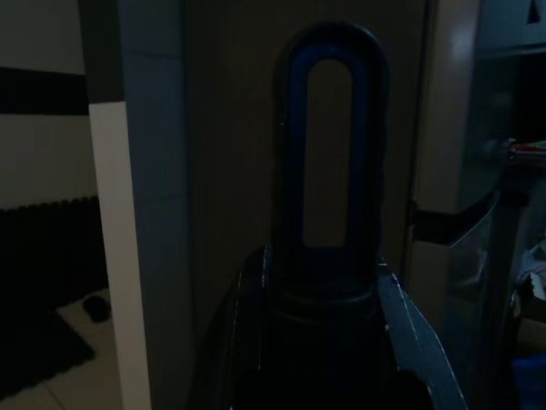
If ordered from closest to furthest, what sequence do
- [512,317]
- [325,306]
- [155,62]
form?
[325,306] < [155,62] < [512,317]

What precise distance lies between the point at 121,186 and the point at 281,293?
0.69 meters

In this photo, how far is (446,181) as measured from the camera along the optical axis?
1.391 feet

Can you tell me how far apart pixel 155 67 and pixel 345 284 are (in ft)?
2.33

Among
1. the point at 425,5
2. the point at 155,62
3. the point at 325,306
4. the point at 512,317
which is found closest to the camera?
the point at 325,306

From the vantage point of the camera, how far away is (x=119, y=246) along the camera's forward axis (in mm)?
726

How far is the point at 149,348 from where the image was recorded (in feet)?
2.49

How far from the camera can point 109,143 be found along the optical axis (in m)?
0.70

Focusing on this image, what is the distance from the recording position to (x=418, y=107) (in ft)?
1.40

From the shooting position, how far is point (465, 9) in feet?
1.27

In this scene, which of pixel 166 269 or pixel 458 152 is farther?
pixel 166 269

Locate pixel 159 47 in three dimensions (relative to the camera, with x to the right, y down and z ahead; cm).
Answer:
(-21.2, -29.4, 68.3)

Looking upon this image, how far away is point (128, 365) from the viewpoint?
2.671ft

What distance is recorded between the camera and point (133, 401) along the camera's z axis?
0.84 meters

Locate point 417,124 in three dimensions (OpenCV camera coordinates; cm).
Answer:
(17.3, -9.7, 43.5)

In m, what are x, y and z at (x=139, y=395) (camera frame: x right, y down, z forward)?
(-0.295, 0.420, 0.812)

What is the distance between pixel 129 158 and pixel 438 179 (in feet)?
1.71

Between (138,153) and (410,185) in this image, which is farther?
(138,153)

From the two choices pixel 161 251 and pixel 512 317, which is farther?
pixel 512 317

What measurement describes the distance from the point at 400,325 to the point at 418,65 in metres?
0.42

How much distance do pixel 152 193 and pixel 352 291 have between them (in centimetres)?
69.6

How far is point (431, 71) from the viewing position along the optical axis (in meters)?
0.41

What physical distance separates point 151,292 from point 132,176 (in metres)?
0.24
